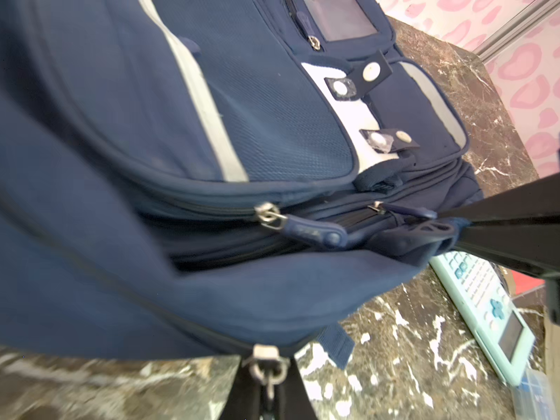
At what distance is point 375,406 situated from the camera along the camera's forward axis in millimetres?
200

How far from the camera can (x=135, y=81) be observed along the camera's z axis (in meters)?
0.087

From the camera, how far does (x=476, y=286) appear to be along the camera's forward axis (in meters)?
0.280

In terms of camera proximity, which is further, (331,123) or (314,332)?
(331,123)

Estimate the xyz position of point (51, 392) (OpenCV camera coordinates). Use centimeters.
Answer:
(-12.4, 9.3, 12.0)

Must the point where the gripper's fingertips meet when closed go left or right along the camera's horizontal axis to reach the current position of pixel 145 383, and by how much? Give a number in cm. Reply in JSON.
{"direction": "left", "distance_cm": 7.6}

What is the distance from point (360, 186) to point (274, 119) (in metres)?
0.075

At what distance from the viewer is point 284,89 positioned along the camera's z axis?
16.4cm

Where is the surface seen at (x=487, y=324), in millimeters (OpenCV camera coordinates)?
(223, 116, 269)

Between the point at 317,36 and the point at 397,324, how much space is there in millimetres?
271

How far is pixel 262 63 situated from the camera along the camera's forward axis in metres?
0.167

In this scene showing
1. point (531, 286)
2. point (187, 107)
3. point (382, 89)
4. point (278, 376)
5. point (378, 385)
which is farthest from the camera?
point (531, 286)

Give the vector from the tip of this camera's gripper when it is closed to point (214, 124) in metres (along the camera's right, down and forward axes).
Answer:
(-0.022, -0.085, 0.006)

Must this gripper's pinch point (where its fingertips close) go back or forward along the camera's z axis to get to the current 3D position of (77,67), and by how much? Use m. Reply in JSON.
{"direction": "back", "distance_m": 0.018}

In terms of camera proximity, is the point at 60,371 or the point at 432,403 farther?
the point at 432,403

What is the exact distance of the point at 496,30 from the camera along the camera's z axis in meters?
0.579

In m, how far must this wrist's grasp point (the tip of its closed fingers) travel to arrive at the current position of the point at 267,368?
0.024

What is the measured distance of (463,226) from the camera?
0.466 feet

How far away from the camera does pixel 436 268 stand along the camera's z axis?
0.275 meters

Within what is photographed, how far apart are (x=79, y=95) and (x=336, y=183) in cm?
11.8

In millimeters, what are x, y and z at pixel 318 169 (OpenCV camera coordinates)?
(21, -21, 133)

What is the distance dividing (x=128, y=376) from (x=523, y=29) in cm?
89.0

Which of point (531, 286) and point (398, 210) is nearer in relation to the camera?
point (398, 210)

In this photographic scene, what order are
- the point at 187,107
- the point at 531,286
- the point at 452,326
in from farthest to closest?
1. the point at 531,286
2. the point at 452,326
3. the point at 187,107

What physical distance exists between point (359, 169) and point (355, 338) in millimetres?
139

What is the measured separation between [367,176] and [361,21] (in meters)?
0.210

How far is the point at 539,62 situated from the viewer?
55.3cm
